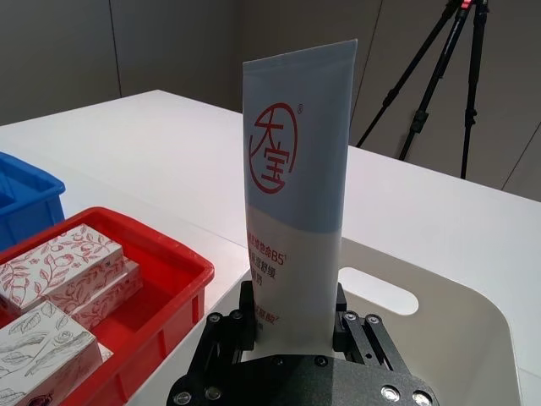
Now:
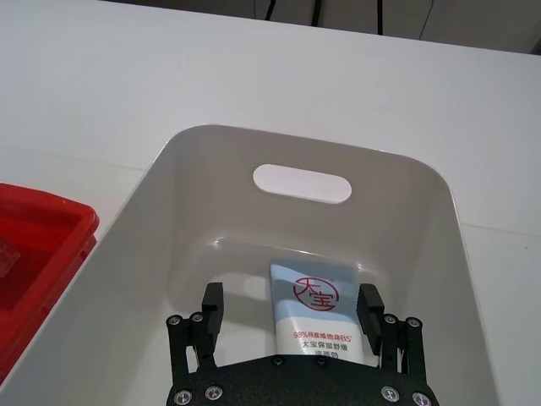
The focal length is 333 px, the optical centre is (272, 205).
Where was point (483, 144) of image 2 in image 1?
out of view
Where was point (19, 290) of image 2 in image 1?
[135, 312]
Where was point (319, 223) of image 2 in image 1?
hidden
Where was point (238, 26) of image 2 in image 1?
hidden
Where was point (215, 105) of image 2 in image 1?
hidden
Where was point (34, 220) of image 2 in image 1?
[165, 262]
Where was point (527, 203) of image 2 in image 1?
out of view
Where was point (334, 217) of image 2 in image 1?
[399, 327]
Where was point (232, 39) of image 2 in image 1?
hidden
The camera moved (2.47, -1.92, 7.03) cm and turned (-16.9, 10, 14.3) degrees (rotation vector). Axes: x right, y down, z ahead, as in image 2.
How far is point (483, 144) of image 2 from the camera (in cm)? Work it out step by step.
Same point in image 1: out of view, so can't triangulate
Depth ≈ 45.9 cm
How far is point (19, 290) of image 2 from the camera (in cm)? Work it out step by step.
Same point in image 1: (135, 312)
Lens distortion: small
Corrected for the turn = (135, 312) rotated by (16.9, -10, -14.3) degrees = (94, 253)
Parallax in x = 94 - 19 = 75 px
Pixels from centre = 94 - 272 = -178 px
Depth = (focal length × move right - pixels from centre × move ahead) / parallax = (333 × 2.47 - (-178) × 7.03) / 75 = (822.51 - (-1251.34)) / 75 = 2073.85 / 75 = 27.7 cm
